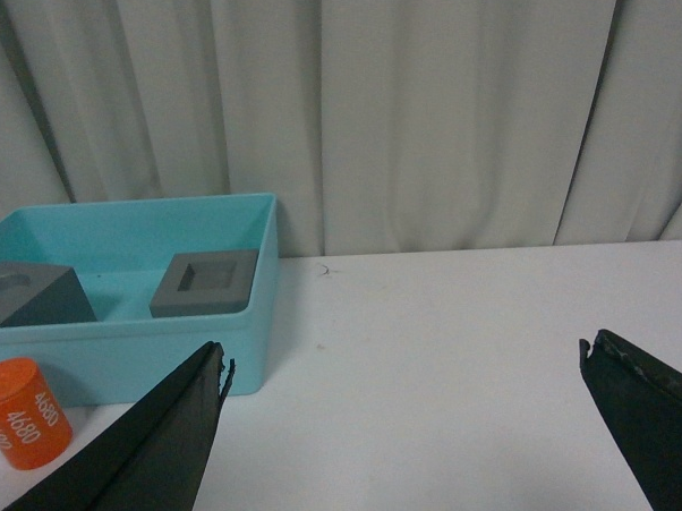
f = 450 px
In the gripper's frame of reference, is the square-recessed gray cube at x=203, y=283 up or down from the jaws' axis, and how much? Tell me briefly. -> Move 186 mm down.
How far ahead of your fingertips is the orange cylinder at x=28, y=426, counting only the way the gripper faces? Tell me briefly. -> 148 mm or so.
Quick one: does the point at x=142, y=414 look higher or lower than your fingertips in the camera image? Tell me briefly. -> In the camera image, the point at x=142, y=414 appears lower than the fingertips.
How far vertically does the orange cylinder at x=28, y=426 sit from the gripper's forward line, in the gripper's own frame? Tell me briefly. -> Shift 220 mm down to line up.
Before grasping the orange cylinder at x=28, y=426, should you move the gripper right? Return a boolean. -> False
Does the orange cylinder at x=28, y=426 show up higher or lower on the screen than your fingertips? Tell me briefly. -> The orange cylinder at x=28, y=426 is lower in the picture.
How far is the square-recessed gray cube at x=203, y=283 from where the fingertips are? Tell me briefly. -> Something like 377 mm.
